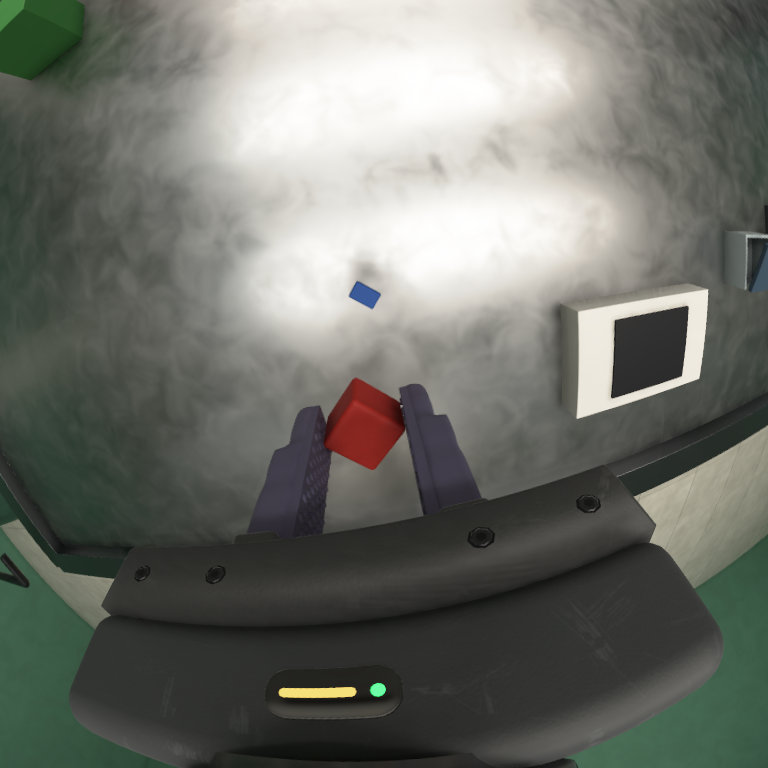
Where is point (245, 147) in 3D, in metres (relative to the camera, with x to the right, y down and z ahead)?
(-0.167, -0.286, 0.344)

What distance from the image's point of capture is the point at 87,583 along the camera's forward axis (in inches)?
81.67

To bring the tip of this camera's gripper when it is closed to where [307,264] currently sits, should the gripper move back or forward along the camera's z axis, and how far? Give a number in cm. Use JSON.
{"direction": "forward", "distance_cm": 25.8}

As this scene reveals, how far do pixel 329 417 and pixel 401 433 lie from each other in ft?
0.111

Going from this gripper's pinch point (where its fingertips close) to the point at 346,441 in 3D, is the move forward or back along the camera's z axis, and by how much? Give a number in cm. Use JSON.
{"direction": "back", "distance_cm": 1.8}

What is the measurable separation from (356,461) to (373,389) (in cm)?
3.0

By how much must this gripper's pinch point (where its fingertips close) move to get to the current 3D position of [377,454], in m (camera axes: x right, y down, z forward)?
(0.006, 0.014, -0.015)

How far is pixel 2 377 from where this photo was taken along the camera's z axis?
0.427m

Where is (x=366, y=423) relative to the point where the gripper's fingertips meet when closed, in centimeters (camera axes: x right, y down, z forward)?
(0.2, 0.1, -2.1)

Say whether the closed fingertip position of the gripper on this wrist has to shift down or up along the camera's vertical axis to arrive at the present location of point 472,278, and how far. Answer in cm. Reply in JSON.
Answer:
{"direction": "up", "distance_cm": 14.6}

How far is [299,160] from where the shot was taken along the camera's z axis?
357mm

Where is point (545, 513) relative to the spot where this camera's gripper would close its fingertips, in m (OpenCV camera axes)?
(0.037, 0.009, -0.096)

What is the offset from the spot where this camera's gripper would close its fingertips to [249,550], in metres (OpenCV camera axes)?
(-0.018, 0.020, -0.089)

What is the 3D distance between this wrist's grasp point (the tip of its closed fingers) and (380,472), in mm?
406

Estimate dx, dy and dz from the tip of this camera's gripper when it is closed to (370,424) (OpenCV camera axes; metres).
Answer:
(0.003, 0.001, -0.021)

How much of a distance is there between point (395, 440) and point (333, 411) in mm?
31

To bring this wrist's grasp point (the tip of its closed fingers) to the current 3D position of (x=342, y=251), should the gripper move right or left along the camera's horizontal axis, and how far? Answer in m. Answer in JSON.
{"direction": "left", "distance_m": 0.041}

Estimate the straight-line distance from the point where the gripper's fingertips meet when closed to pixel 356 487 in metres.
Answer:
0.426

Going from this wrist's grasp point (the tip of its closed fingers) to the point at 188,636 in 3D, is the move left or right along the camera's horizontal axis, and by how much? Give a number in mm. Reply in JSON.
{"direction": "left", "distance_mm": 25}

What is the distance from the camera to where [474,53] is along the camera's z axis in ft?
0.994
